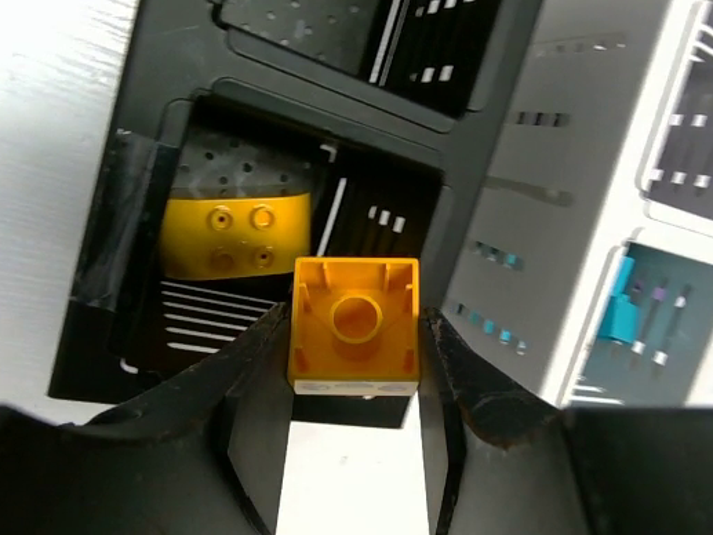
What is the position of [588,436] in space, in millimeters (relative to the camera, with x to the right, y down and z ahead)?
(15, 11, 35)

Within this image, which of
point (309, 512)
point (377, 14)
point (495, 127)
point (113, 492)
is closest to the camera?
point (113, 492)

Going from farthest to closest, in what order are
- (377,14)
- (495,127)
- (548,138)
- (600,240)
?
(377,14) > (548,138) > (600,240) > (495,127)

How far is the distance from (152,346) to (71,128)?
135 mm

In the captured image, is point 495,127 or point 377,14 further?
point 377,14

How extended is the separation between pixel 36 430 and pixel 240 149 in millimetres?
221

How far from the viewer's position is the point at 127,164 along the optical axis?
13.2 centimetres

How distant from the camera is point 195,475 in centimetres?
6.6

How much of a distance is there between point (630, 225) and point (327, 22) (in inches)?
6.14

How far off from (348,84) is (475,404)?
0.098 metres

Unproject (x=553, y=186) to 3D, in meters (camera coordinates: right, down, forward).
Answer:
(0.080, -0.033, 0.216)

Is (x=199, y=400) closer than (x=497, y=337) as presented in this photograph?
Yes

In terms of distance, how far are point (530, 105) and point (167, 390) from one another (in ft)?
0.675

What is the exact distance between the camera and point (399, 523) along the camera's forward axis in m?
0.370

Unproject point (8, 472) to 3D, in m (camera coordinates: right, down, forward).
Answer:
(-0.024, 0.014, 0.039)

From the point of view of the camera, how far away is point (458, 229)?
6.72 inches

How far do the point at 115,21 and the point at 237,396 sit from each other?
21.3 centimetres

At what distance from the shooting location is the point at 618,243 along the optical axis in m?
0.198

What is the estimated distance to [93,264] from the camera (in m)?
0.136

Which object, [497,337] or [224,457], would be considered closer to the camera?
[224,457]

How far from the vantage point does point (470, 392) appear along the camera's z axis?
0.086m

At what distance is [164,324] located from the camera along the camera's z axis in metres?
0.178

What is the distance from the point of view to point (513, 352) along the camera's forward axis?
22.3 centimetres
